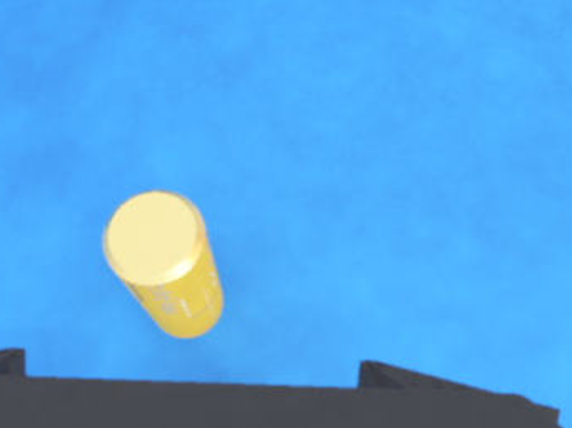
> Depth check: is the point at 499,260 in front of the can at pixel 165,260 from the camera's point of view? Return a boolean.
False
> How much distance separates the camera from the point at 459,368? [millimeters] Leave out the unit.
368
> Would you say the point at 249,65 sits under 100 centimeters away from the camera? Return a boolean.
True
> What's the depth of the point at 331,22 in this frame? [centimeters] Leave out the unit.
49.2
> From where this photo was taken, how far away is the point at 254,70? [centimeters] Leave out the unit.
46.7
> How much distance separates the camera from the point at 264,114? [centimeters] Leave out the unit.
44.8
